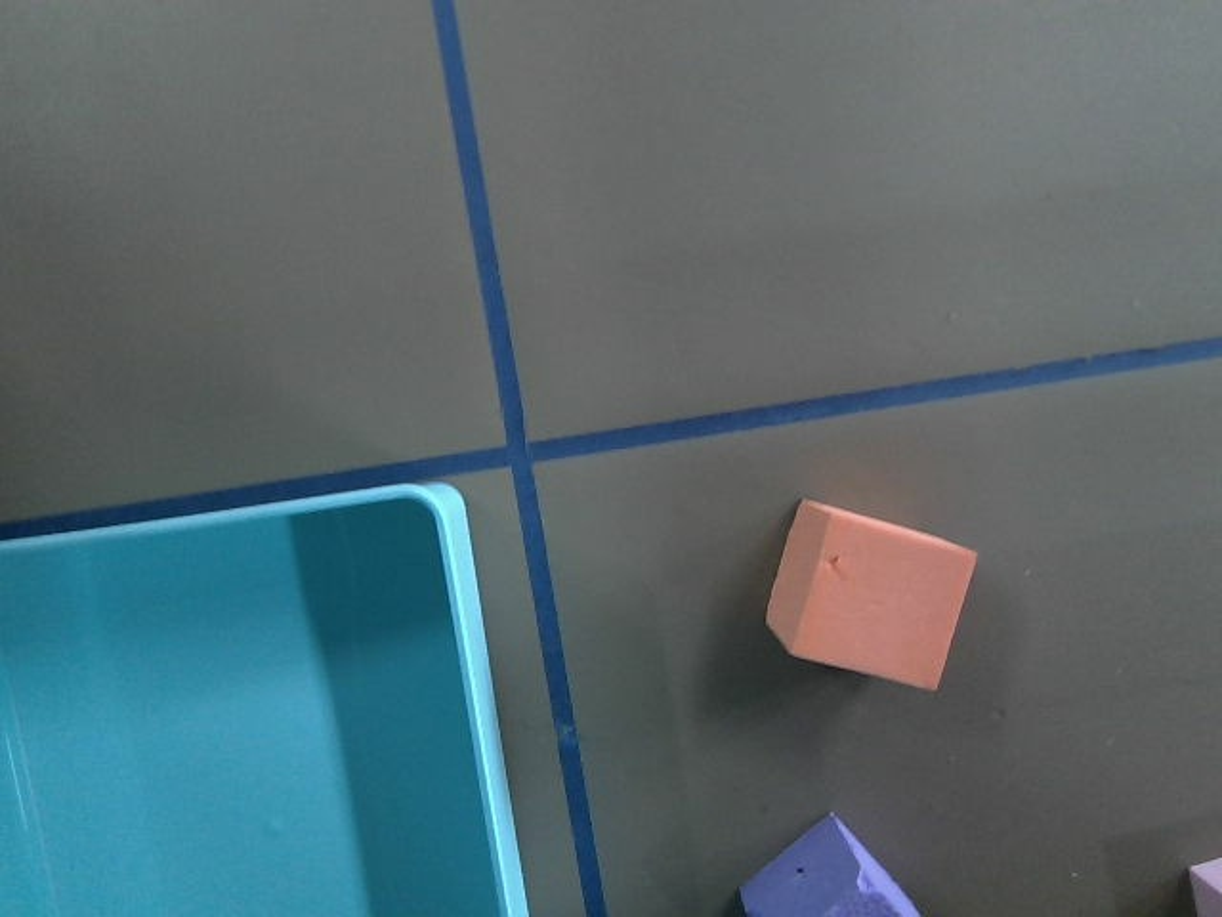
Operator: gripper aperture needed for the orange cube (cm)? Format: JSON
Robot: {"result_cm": 7.9}
